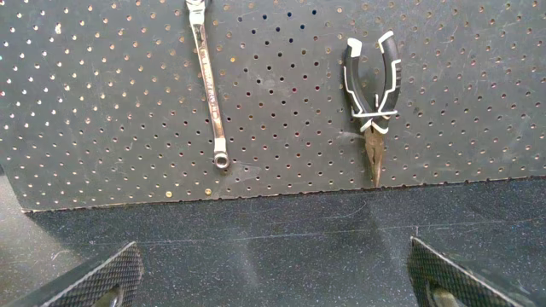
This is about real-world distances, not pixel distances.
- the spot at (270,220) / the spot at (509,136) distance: 29.7 centimetres
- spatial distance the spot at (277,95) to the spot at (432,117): 18.1 centimetres
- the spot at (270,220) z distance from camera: 32.1 centimetres
